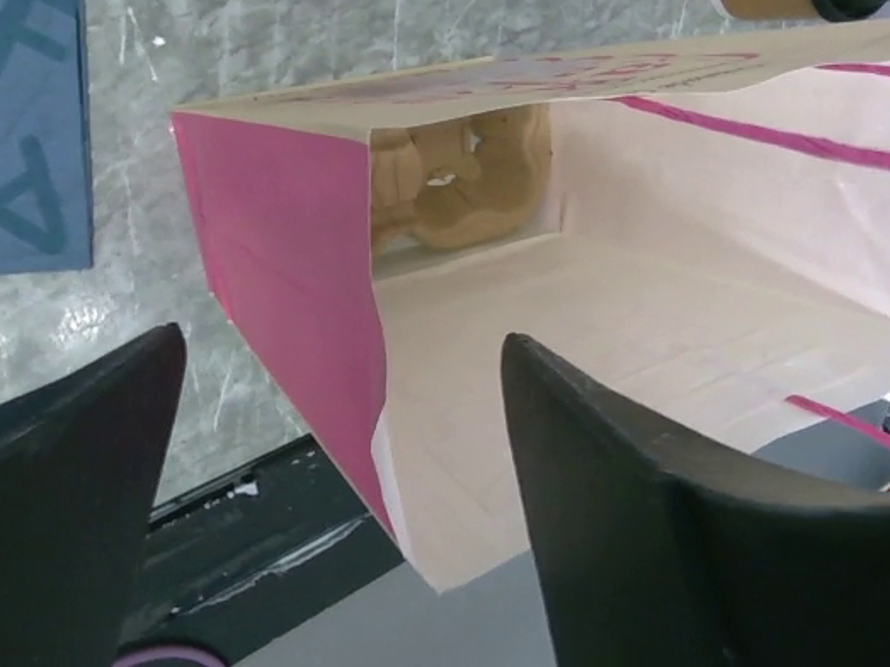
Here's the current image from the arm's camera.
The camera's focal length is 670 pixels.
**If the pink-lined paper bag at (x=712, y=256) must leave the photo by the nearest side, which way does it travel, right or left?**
right

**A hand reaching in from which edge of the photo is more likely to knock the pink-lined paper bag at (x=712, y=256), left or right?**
right

